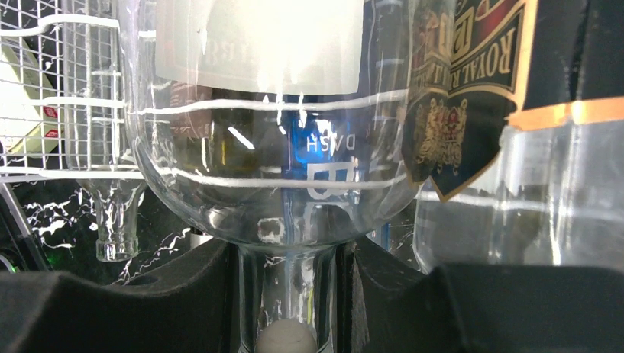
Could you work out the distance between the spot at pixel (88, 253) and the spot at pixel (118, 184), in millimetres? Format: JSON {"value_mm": 121}
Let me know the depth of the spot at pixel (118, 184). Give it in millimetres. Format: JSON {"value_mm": 261}
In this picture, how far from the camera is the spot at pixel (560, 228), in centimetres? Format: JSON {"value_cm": 6.3}
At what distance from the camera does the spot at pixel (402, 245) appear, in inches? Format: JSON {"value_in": 9.5}
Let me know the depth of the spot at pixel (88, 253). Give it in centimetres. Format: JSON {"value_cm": 32.8}
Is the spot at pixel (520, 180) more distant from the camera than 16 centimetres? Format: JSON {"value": false}
